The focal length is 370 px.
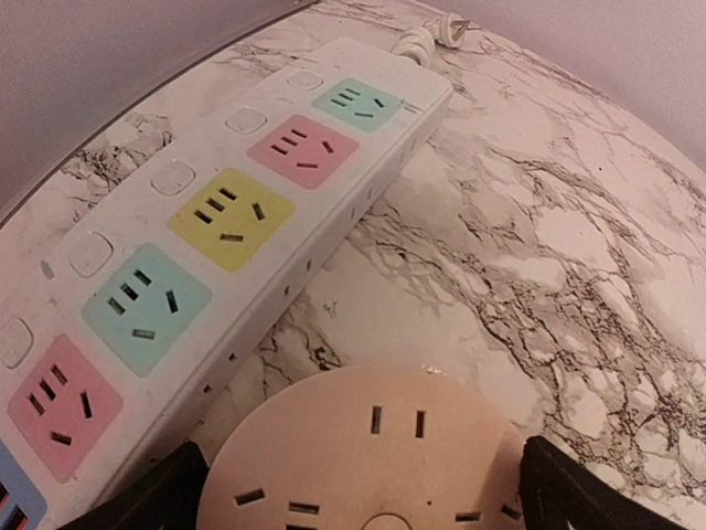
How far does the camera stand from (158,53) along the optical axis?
249 millimetres

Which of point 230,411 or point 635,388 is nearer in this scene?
point 230,411

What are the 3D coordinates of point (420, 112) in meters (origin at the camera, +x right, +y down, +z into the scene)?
(0.029, -0.077, 0.167)

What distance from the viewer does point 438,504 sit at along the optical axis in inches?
3.17

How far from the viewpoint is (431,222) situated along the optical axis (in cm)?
17.2

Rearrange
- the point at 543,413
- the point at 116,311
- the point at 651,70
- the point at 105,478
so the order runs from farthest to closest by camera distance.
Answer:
the point at 651,70 → the point at 543,413 → the point at 116,311 → the point at 105,478

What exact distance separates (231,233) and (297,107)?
72 mm

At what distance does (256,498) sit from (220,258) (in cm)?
7.2

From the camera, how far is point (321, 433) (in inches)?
3.44

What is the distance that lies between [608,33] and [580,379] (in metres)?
0.356

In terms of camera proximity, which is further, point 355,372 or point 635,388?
point 635,388

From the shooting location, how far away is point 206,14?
0.272 metres

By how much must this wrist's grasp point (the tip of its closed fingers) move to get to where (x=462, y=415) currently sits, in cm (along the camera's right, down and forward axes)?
(2.7, -1.4, 0.0)

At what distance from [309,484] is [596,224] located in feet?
0.688

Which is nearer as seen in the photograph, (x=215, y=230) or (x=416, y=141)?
(x=215, y=230)

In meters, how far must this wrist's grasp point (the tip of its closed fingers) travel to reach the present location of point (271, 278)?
0.062

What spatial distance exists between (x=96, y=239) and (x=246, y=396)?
0.077 metres

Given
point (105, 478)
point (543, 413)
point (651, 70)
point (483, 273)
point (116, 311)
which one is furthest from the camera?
point (651, 70)

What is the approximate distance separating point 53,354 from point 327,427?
8.8 cm

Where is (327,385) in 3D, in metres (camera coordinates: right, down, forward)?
(-0.009, 0.029, 0.094)

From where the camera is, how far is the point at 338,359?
0.438 ft

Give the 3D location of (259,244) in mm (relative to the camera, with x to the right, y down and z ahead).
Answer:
(-32, -9, 118)

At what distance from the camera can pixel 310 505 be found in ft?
0.255

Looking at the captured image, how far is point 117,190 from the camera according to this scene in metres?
0.119

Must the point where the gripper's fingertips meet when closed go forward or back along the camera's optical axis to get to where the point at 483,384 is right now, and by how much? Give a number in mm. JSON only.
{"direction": "forward", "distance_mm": 44}

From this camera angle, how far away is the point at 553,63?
31.5 cm

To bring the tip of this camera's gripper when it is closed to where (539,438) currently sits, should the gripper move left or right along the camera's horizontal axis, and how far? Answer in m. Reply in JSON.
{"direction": "right", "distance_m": 0.048}
